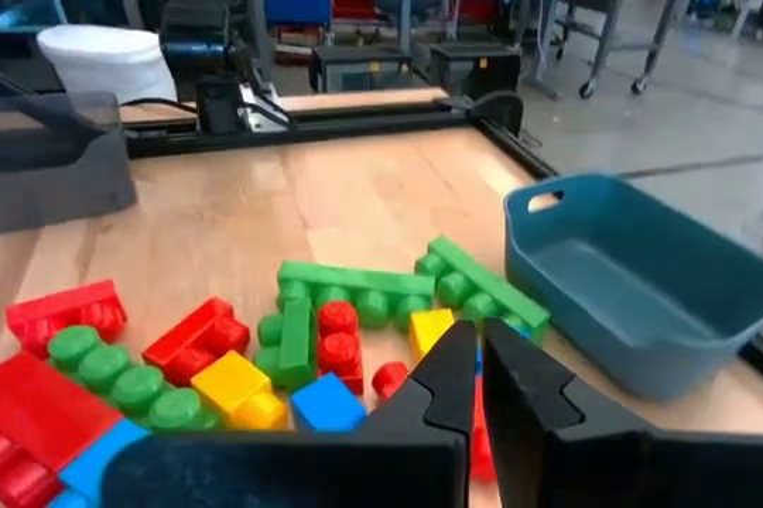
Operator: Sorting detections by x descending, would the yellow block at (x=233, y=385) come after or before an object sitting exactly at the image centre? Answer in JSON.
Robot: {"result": "after"}
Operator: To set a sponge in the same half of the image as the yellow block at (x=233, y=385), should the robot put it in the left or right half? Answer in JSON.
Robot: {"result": "left"}
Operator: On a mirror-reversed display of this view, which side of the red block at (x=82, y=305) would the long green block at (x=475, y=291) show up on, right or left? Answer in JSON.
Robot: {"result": "left"}
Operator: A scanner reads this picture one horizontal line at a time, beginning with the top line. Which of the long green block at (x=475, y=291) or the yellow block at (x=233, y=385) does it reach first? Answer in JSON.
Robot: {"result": "the long green block"}
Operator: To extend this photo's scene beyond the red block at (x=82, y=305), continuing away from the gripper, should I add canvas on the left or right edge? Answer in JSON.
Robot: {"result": "left"}
